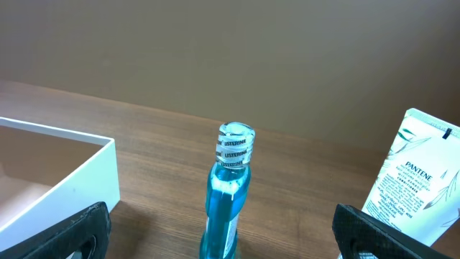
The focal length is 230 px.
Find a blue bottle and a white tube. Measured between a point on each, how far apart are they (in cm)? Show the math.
Blue bottle: pixel (229, 198), depth: about 19.8 cm
White tube: pixel (412, 191), depth: about 18.5 cm
Difference in the image plane: about 14.7 cm
Depth difference = 19.8 - 18.5 = 1.3 cm
Distance = sqrt(difference in the image plane^2 + depth difference^2) = sqrt(14.7^2 + 1.3^2) = 14.8 cm
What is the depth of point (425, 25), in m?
0.466
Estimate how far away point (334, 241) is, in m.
0.325
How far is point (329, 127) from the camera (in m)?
0.593
